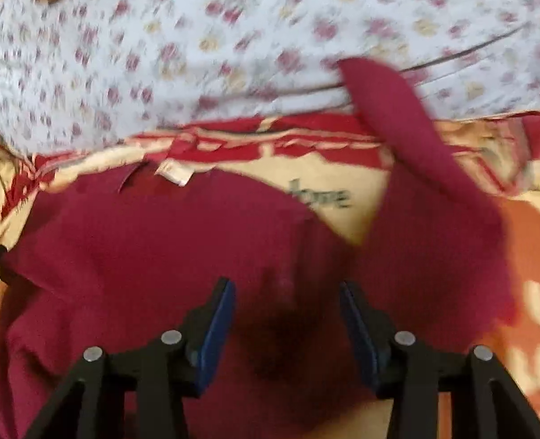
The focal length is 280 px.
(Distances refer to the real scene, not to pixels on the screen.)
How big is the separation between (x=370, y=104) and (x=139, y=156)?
0.942ft

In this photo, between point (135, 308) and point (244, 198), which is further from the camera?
point (244, 198)

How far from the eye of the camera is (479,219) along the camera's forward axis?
13.7 centimetres

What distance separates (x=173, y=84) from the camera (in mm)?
304

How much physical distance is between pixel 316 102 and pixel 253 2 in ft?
0.50

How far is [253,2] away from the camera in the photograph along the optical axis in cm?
25.5

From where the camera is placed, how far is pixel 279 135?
290mm

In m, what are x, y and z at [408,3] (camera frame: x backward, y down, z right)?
(-0.216, -0.253, 0.158)

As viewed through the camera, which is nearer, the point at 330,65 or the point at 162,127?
the point at 330,65

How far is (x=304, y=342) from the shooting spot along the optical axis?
13.7cm

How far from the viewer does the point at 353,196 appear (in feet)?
0.71

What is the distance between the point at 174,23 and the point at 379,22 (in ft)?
0.84

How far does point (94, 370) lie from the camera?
5.9 cm

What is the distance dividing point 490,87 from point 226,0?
350 mm

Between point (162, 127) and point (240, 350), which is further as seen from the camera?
point (162, 127)

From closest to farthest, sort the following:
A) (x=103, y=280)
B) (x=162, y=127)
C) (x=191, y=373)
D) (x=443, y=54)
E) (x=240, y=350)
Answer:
(x=191, y=373), (x=240, y=350), (x=103, y=280), (x=443, y=54), (x=162, y=127)

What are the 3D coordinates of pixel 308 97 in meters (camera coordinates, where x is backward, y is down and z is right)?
(-0.291, -0.140, 0.043)

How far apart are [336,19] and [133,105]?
28.9 cm

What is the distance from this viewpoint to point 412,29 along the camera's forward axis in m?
0.23

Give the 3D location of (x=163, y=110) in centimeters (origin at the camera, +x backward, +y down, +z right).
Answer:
(-32.8, -14.5, -14.5)

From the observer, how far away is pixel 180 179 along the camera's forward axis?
266mm

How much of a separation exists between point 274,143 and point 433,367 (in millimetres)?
263

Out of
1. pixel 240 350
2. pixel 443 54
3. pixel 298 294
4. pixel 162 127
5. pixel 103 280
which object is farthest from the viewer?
pixel 162 127
